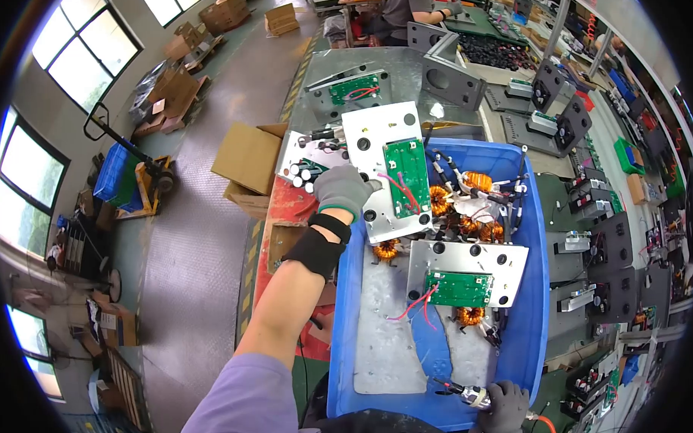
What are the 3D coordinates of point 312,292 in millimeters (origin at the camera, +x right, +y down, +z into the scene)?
(-46, 105, 305)

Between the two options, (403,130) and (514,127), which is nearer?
(403,130)

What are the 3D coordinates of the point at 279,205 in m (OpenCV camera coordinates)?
(-0.209, -0.035, 0.704)

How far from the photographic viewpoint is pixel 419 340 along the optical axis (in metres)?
0.506

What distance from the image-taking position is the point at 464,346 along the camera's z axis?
46.7cm

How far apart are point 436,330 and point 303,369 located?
1.151 ft

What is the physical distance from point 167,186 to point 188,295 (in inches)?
46.60

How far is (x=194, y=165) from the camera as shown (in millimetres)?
1967

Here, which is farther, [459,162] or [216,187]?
[216,187]

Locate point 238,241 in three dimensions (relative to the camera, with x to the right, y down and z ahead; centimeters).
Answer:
(-80.1, 18.5, 160.0)

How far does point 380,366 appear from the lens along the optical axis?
49.4cm

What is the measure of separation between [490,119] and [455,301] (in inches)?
25.88

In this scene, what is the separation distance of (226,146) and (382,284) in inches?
36.20

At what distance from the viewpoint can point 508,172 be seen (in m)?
0.497

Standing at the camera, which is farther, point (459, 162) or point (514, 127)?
point (514, 127)

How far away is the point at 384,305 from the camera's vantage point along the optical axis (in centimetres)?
54.7

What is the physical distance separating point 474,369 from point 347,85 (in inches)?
34.77

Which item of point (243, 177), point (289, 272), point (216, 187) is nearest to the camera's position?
point (289, 272)

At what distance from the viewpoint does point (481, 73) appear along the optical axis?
0.778 metres

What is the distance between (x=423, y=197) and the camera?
18.33 inches

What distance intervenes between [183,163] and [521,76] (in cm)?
291.0

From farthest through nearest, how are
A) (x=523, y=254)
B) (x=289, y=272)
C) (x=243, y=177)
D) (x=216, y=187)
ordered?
(x=216, y=187), (x=243, y=177), (x=523, y=254), (x=289, y=272)

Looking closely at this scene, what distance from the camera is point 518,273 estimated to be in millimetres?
402
